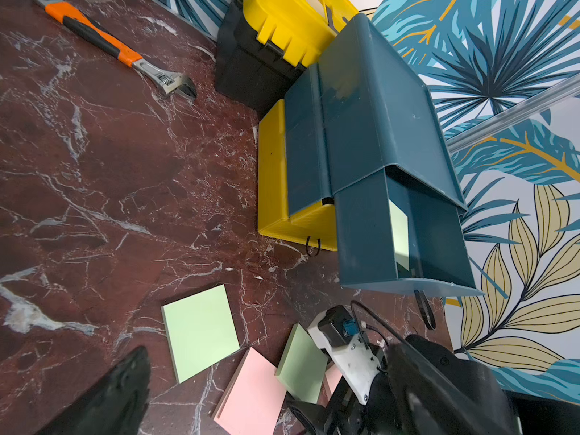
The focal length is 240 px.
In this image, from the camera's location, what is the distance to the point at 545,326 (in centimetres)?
63.5

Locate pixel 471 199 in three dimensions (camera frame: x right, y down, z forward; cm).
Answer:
(55.2, -5.3, 79.7)

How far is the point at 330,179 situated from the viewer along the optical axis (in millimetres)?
280

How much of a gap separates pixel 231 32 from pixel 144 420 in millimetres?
476

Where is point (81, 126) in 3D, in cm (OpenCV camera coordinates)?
(-24.3, -9.9, 26.2)

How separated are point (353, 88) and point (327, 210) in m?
0.130

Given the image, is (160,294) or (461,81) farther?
(461,81)

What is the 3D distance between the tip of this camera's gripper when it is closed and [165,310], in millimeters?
214

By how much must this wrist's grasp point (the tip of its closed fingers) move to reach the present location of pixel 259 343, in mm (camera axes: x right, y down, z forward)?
(-35, 113, 239)

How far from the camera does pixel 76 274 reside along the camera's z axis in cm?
22.2

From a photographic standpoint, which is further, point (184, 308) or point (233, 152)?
point (233, 152)

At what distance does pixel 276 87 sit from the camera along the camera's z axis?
1.333 feet

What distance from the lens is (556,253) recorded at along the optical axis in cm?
64.7

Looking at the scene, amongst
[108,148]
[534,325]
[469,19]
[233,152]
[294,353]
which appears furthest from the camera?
[534,325]

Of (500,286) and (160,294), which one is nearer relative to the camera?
(160,294)

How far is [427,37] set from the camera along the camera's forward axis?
0.546 metres

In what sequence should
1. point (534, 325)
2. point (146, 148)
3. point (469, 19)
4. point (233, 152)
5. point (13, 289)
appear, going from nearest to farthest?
point (13, 289)
point (146, 148)
point (233, 152)
point (469, 19)
point (534, 325)

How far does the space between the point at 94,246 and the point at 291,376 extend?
288 millimetres

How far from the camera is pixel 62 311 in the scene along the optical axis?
8.18 inches

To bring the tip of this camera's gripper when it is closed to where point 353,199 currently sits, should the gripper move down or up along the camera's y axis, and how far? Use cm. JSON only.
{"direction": "up", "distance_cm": 6.7}

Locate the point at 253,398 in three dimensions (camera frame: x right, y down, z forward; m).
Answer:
(-0.046, 0.209, 0.297)

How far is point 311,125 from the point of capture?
0.318 meters

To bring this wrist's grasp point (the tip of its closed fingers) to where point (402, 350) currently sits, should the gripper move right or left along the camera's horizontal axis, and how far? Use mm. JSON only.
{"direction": "right", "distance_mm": 48}

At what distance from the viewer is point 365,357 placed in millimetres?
296

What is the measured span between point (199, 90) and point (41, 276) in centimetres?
31.9

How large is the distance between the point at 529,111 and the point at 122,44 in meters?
0.972
